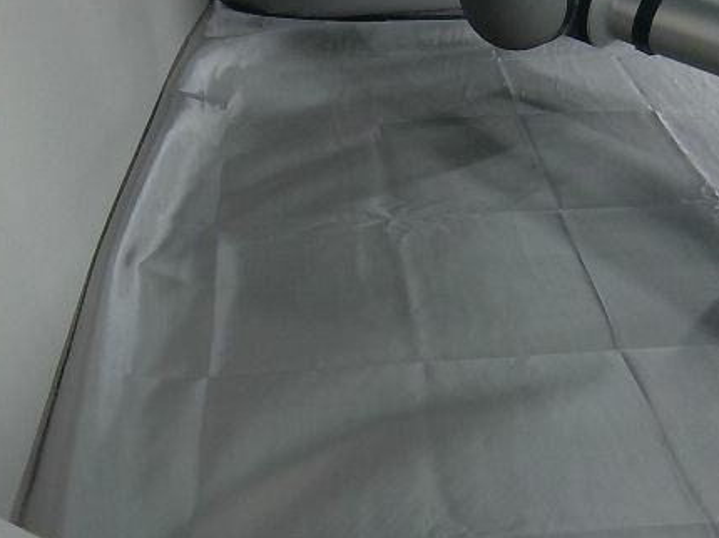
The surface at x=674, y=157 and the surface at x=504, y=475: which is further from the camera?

The surface at x=674, y=157.

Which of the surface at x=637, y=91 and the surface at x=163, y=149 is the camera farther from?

The surface at x=637, y=91.

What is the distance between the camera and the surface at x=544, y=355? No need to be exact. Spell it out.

Sixty-eight centimetres.

